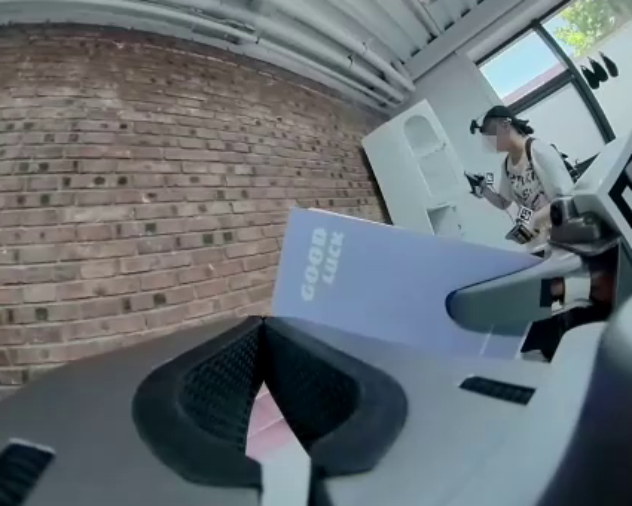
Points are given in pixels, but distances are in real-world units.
* **the spot at (x=414, y=140) / the spot at (x=183, y=213) distance:** 146.4 centimeters
* **depth offset the spot at (x=469, y=222) relative to the spot at (x=235, y=270):** 113.6 centimeters
* **camera distance the spot at (x=414, y=140) minus the spot at (x=280, y=151):** 30.2 centimeters
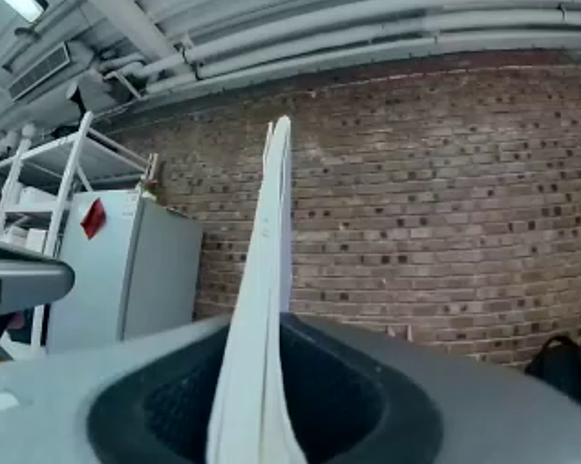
* **the spot at (x=417, y=26) / the spot at (x=357, y=274) distance:** 135.5 centimeters
* **camera distance the spot at (x=139, y=61) minus the spot at (x=411, y=247):** 32.4 centimeters
